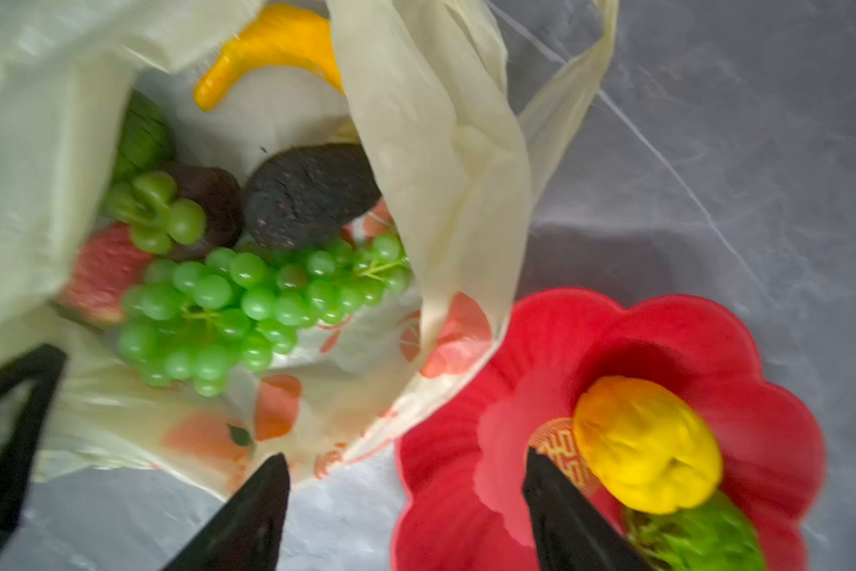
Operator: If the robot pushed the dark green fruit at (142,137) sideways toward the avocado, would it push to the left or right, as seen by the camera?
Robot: right
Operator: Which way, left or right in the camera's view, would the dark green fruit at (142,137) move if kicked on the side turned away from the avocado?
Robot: right
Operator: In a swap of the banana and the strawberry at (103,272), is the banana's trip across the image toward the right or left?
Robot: left
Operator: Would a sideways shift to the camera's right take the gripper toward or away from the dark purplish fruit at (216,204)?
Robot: away from
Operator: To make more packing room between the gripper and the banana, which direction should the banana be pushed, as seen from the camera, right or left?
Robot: left
